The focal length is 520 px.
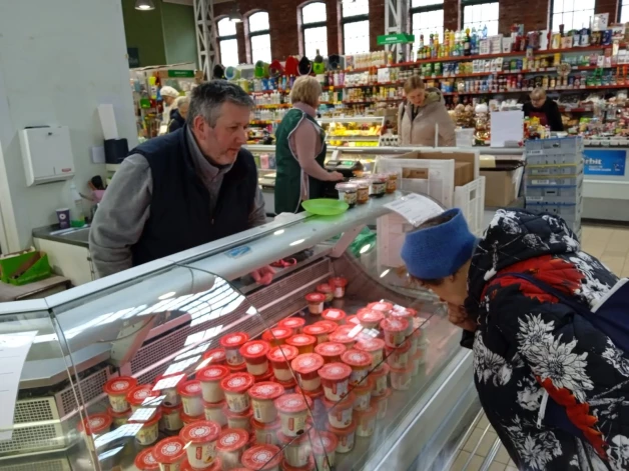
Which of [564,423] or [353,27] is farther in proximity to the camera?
[353,27]

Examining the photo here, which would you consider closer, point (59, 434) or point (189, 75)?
point (59, 434)

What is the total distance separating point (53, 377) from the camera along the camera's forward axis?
1.18 meters

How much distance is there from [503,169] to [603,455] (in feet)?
9.17

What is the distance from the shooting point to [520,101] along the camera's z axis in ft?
32.9

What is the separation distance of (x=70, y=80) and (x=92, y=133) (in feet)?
1.37

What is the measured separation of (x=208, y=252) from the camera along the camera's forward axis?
1.66 meters

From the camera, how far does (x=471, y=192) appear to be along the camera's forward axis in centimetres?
303

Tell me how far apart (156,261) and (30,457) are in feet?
1.99

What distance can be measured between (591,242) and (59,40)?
6.23 m

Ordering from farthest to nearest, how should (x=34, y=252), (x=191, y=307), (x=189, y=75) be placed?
(x=189, y=75) → (x=34, y=252) → (x=191, y=307)

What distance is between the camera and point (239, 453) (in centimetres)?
145

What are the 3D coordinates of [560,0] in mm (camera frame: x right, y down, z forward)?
(5500, -5264, 11680)

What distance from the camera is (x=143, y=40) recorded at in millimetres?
16141

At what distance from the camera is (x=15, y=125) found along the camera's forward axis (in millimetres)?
3568

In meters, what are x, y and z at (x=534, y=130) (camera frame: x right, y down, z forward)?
(2.47, -1.18, 5.86)

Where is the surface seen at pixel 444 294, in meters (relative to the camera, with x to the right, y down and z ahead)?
(0.36, 0.17, 1.47)

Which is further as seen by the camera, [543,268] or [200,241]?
[200,241]

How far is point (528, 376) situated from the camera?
124 centimetres

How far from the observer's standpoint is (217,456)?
1410mm

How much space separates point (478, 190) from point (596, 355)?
6.94 ft

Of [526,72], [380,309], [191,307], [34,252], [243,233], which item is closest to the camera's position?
[191,307]

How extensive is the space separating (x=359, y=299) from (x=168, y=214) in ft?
3.05
